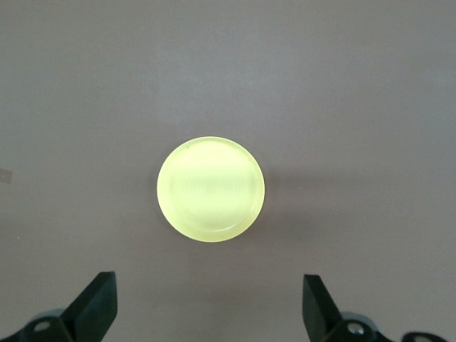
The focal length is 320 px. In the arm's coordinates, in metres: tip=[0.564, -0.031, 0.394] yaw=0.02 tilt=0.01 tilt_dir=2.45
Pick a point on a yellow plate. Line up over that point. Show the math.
Yellow plate: at (210, 184)
Spot straight below the gripper: (227, 175)
Error right in the picture ≈ -0.030 m
Error up in the picture ≈ -0.016 m
Picture right, in the arm's axes = (cos(yaw), sin(yaw)) = (cos(0.02), sin(0.02)) = (1.000, 0.020)
Picture up, in the arm's axes = (-sin(yaw), cos(yaw)) = (-0.020, 1.000)
Move = error right × picture right + error up × picture up = -0.030 × (1.000, 0.020) + (-0.016) × (-0.020, 1.000) = (-0.030, -0.017) m
New position = tip + move = (0.564, -0.031) + (-0.030, -0.017) = (0.534, -0.048) m
Distance to move = √((-0.030)² + (-0.017)²) = 0.034 m
Already lined up (within 0.02 m)? 0.034 ≥ 0.02, so no
